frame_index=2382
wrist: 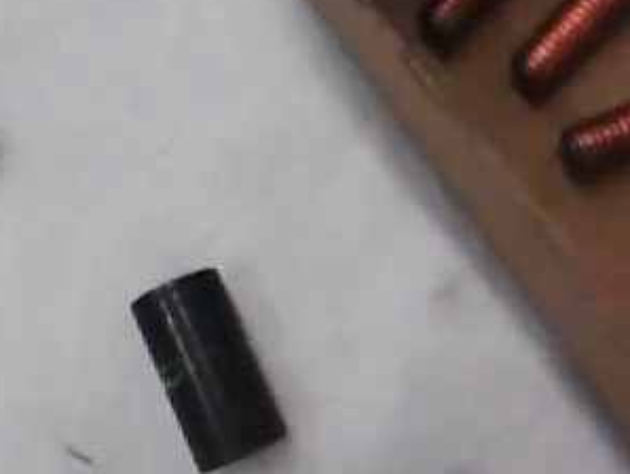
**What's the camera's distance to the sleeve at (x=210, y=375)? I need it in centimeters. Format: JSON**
{"result_cm": 18.6}

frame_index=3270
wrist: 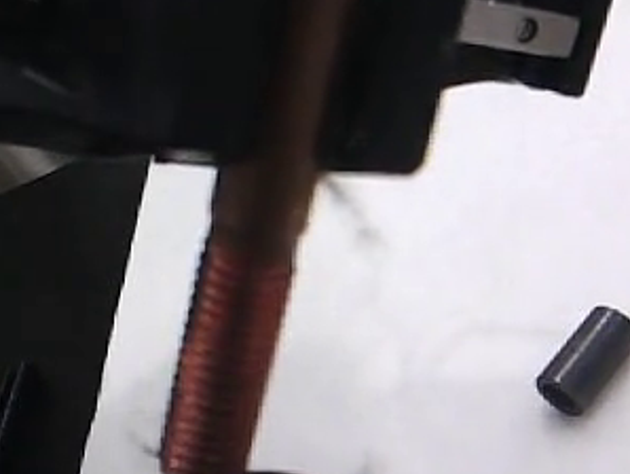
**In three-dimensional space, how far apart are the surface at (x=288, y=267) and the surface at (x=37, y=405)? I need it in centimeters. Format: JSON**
{"result_cm": 41.6}

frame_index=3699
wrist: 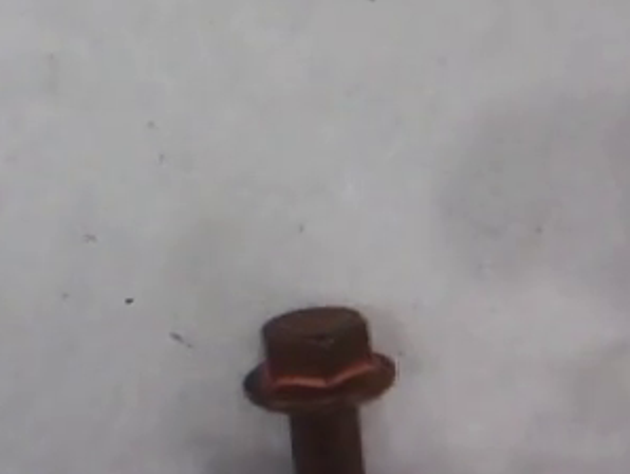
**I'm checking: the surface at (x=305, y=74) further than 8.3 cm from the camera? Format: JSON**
{"result": true}

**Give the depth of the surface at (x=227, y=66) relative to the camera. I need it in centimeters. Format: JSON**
{"result_cm": 14.1}

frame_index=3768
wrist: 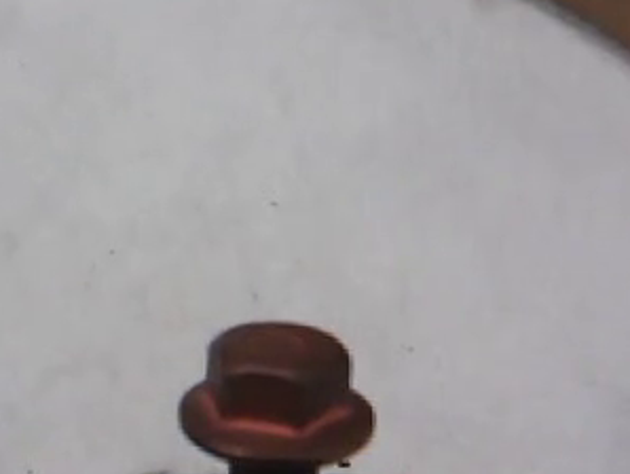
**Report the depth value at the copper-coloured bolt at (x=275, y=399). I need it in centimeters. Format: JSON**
{"result_cm": 9.9}

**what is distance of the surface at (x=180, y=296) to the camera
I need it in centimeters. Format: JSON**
{"result_cm": 28.6}

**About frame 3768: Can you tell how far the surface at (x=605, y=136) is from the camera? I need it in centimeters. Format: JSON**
{"result_cm": 28.9}

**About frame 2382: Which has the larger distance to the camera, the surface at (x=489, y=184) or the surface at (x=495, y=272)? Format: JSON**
{"result": "surface at (x=495, y=272)"}

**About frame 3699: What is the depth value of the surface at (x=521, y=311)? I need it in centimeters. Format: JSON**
{"result_cm": 14.9}

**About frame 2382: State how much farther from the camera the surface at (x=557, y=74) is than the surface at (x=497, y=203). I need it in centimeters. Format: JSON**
{"result_cm": 2.8}

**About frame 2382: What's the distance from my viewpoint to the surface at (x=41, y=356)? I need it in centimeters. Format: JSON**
{"result_cm": 20.4}

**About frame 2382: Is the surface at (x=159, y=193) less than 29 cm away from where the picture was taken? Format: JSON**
{"result": true}

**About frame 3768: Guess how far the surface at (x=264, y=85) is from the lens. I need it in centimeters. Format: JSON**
{"result_cm": 30.5}

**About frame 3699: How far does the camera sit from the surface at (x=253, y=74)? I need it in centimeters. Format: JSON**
{"result_cm": 14.2}

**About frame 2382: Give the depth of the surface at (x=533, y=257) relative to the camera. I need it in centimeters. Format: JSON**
{"result_cm": 17.1}

